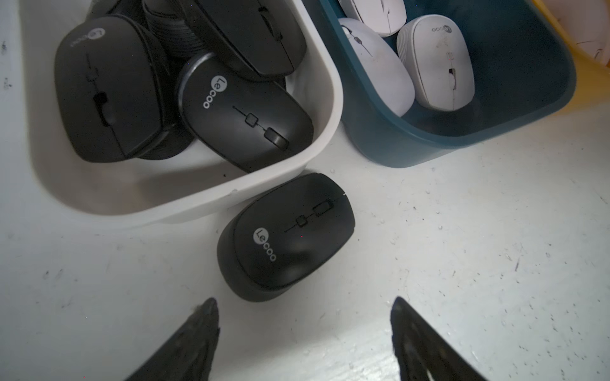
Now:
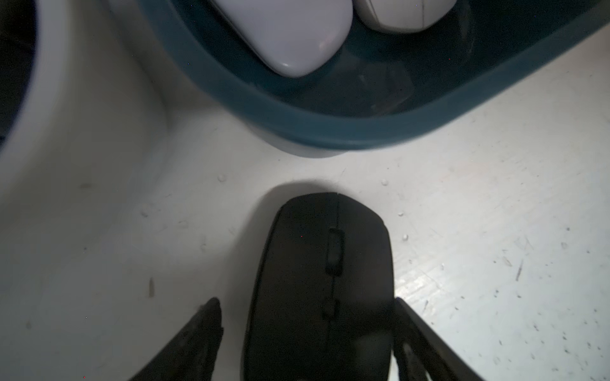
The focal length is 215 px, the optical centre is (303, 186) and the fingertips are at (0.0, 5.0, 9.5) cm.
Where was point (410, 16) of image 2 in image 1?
[445, 102]
